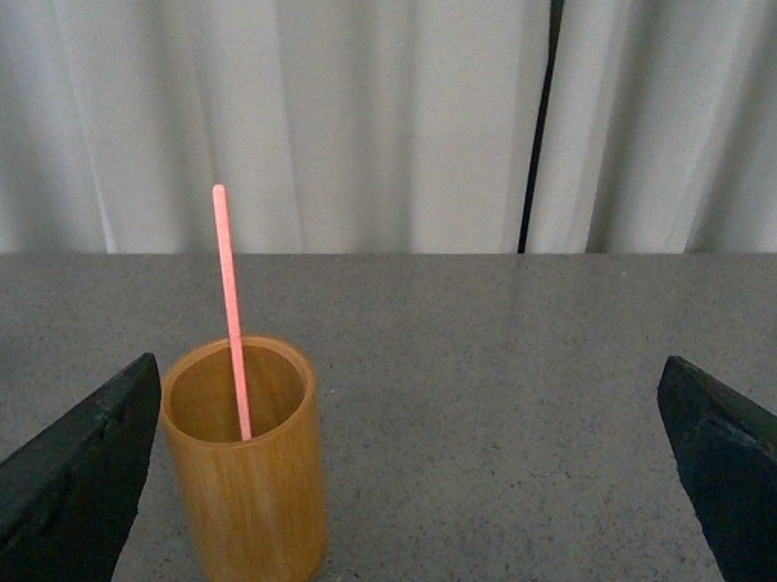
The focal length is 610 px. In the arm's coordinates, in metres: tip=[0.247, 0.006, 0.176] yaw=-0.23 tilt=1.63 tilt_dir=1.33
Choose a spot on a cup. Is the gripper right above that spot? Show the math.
Cup: pixel (252, 494)
Spot straight below the gripper: below the picture
Error right in the picture ~ -0.057 m
Error up in the picture ~ 0.120 m
Picture right, in the arm's axes = (cos(yaw), sin(yaw)) = (cos(-0.23), sin(-0.23)) = (0.974, -0.228)
Picture up, in the arm's axes = (-sin(yaw), cos(yaw)) = (0.228, 0.974)
Move = error right * picture right + error up * picture up = -0.057 * (0.974, -0.228) + 0.120 * (0.228, 0.974) = (-0.028, 0.130) m
Goal = tip + move = (0.247, 0.006) + (-0.028, 0.130) = (0.219, 0.136) m
Distance to move = sqrt((-0.028)**2 + 0.130**2) = 0.133 m
Lined up (within 0.02 m)? 0.133 >= 0.02, so no
